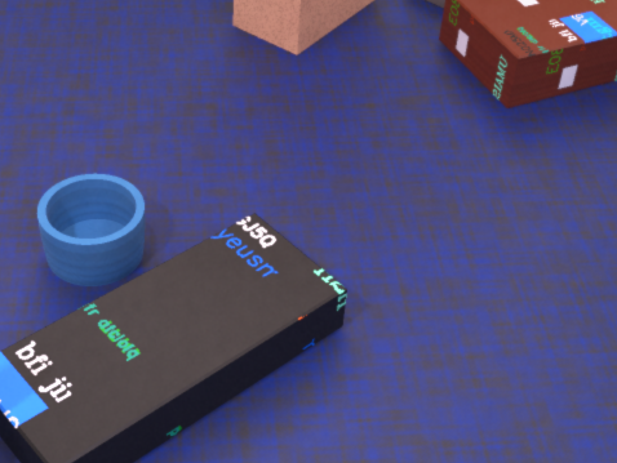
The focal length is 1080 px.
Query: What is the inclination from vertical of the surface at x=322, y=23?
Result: about 0 degrees
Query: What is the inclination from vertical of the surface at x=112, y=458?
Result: about 0 degrees
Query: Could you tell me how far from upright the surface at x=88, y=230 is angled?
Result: about 90 degrees
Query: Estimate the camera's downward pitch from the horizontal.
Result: about 43 degrees
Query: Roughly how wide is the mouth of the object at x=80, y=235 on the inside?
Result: about 31 mm
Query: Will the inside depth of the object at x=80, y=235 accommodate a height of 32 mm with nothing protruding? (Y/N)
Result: N
